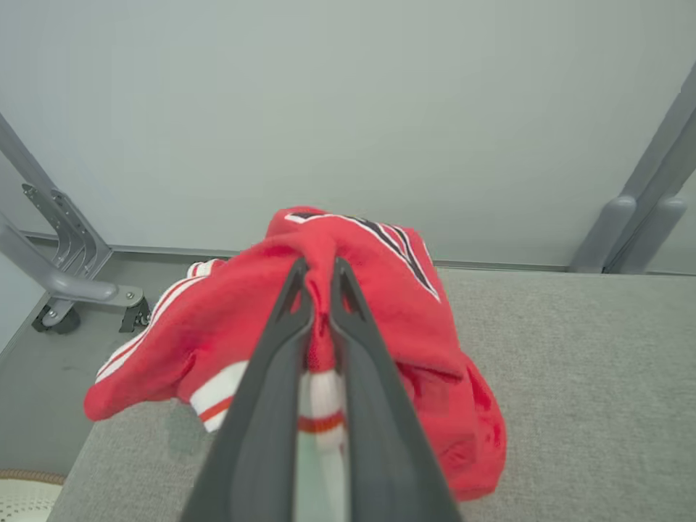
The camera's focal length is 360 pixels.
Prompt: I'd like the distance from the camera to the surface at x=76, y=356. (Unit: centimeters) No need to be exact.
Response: Roughly 65 cm from the viewpoint.

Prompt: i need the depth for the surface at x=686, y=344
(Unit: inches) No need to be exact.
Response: It's about 10 in away.

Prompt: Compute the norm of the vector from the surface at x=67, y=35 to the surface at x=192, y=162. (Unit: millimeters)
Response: About 227 mm, straight-line.

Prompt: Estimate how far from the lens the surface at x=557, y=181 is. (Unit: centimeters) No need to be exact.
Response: The camera is 51 cm from the surface at x=557, y=181.

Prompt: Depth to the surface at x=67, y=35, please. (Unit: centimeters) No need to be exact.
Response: Roughly 40 cm.

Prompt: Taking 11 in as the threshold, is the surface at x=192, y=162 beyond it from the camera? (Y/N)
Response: Y.

